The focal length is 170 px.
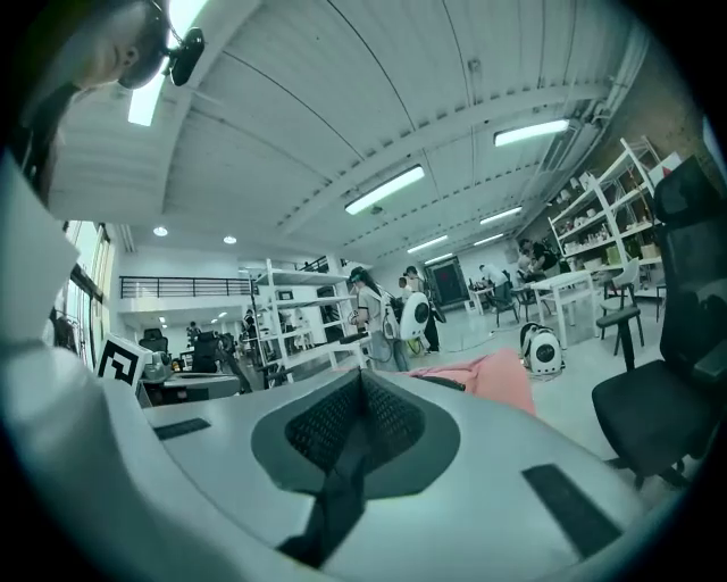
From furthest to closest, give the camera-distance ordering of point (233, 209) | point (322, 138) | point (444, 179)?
point (444, 179) > point (233, 209) > point (322, 138)

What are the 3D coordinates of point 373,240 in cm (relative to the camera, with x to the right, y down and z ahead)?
(28.5, -137.1, 469.1)

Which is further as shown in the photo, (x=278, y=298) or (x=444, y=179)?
(x=444, y=179)

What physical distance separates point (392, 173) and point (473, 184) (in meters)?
1.889

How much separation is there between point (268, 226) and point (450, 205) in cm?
391.9

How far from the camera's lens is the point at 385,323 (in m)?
1.561

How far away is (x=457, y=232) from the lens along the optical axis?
495.4 cm

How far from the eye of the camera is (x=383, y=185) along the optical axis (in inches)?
80.91

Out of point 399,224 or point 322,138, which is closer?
point 322,138

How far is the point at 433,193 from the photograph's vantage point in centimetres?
301.3

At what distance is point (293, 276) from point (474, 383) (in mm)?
2700

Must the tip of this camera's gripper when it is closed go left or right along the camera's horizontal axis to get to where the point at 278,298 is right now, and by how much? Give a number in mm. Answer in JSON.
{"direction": "left", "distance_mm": 1159}

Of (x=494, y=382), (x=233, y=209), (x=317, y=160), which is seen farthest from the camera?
(x=233, y=209)

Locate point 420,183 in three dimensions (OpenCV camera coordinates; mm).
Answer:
(1012, -1851, 2645)

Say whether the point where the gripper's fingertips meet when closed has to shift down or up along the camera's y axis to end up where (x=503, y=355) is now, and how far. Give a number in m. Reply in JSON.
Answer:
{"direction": "down", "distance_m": 0.126}

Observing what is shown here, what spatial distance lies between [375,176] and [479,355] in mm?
3085

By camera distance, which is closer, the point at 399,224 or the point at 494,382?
the point at 494,382

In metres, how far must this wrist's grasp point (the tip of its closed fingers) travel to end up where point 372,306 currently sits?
1.549

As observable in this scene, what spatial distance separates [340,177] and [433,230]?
3.590 metres

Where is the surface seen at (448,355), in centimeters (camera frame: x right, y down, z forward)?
(142.9, 110.6, 261.0)

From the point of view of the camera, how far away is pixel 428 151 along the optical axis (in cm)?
194.2

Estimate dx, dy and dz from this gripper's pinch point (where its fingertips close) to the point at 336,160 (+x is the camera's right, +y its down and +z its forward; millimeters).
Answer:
(-325, -1687, 1767)

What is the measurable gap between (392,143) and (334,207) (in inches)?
57.04

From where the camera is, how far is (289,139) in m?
1.387

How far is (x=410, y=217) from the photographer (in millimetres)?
3828

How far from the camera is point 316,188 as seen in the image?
226.6 cm

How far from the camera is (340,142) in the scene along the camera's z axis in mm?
1611
